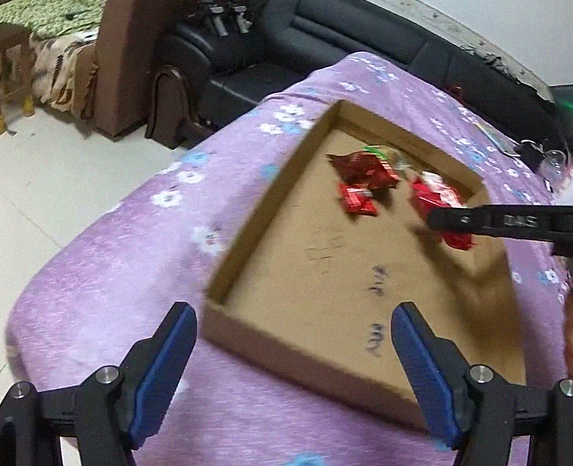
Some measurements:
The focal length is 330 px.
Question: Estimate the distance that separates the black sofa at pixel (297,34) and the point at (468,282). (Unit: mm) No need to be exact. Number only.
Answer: 1499

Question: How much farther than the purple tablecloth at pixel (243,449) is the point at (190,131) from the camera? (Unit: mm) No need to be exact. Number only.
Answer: 1215

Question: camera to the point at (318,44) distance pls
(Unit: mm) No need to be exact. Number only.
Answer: 1375

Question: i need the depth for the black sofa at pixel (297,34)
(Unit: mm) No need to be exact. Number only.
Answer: 1384

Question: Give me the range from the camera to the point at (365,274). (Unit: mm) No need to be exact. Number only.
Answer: 229

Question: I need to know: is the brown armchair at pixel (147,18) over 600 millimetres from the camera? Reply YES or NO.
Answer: YES

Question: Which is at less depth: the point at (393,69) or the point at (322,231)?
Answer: point at (322,231)

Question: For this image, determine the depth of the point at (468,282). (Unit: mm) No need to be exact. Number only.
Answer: 266

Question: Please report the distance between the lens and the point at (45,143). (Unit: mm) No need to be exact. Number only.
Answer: 1183

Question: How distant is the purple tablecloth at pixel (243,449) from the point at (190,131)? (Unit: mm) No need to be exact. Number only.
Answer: 1384

